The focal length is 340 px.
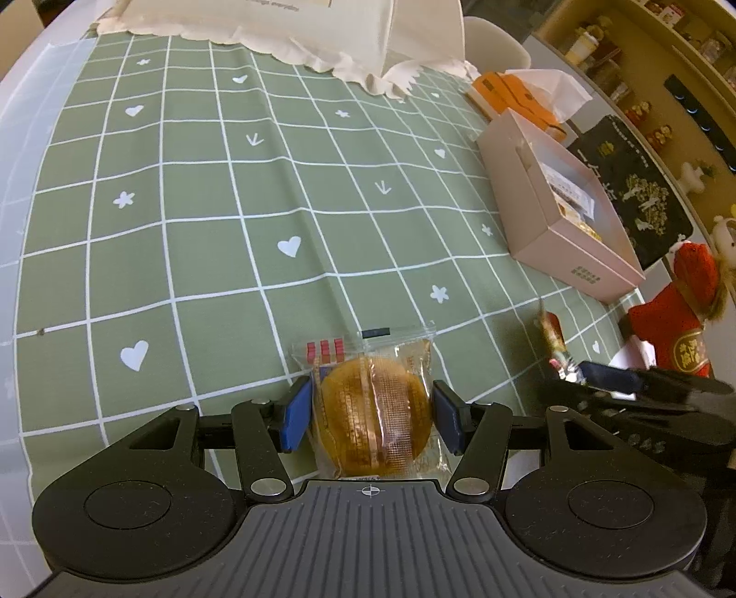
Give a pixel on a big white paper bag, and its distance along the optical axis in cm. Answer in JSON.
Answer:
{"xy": [294, 23], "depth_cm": 29.6}

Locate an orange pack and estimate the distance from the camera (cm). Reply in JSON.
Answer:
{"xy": [511, 92], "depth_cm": 43.3}

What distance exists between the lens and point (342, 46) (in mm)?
323

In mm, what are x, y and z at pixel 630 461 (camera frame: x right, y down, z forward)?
(61, 36, 56)

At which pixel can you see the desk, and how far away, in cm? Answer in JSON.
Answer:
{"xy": [207, 207], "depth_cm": 18.6}

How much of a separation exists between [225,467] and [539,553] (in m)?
0.13

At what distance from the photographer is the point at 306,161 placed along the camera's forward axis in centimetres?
24.2

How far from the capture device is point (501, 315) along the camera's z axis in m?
0.26

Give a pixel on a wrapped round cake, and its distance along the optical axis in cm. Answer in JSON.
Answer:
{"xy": [375, 409], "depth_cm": 13.0}

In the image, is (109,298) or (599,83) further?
(599,83)

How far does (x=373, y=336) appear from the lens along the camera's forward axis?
0.15 meters

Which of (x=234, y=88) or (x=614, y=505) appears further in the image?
(x=234, y=88)

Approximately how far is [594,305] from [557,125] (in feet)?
0.94

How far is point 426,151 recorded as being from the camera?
325 mm

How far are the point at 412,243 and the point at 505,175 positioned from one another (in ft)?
0.57

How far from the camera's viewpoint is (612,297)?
35.9cm

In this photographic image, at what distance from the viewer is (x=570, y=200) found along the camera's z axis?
36.9cm

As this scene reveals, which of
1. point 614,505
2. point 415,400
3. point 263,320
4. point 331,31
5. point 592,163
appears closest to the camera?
point 614,505

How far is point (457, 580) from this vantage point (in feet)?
0.12

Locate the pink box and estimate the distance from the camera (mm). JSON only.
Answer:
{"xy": [571, 257], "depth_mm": 298}

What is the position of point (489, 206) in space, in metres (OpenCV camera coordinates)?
(0.124, -0.101, 0.331)

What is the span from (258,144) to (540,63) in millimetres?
1484
